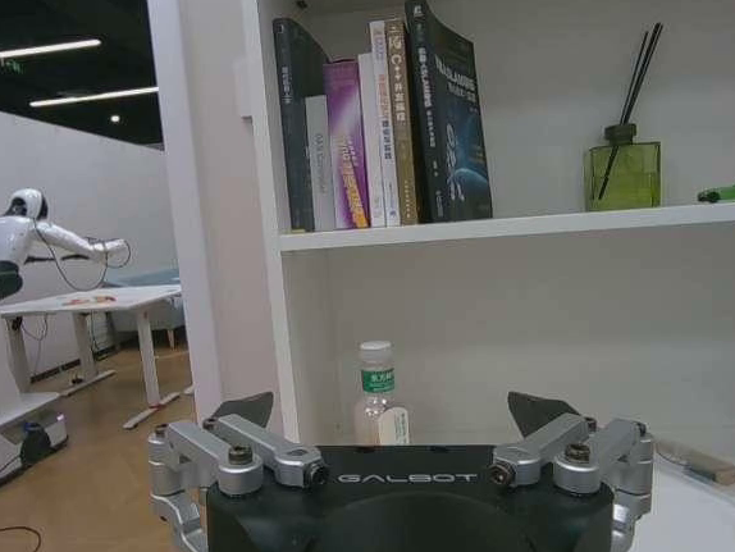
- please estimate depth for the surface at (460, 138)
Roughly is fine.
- 0.7 meters
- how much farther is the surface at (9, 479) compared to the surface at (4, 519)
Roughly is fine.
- 0.3 meters
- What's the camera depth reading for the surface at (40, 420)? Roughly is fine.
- 2.6 meters
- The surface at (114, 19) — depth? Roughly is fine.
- 5.7 meters
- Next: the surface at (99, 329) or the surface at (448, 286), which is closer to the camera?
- the surface at (448, 286)
